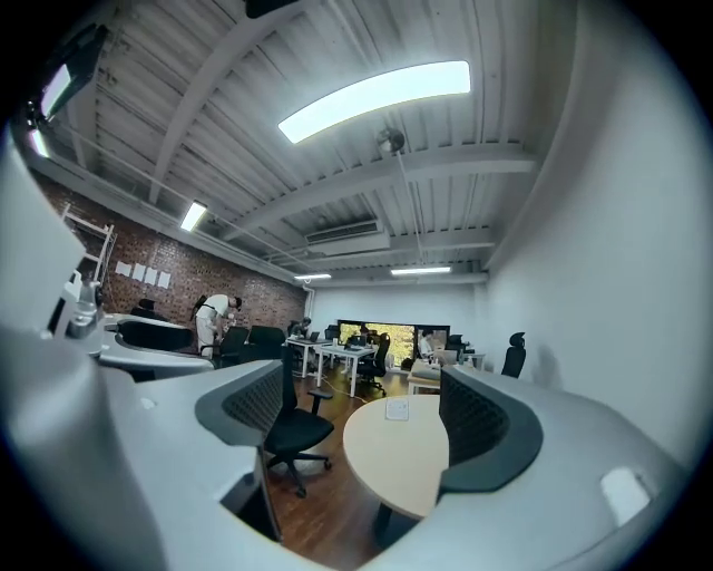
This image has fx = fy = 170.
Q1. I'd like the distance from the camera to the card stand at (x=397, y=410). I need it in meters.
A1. 0.714 m

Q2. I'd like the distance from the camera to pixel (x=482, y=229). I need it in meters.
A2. 2.379 m

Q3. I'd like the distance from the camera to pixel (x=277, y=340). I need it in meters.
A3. 1.365 m

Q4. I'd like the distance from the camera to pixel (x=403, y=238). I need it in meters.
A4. 2.947 m

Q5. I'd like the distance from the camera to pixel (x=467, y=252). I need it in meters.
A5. 3.286 m

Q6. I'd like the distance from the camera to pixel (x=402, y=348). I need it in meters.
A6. 4.331 m

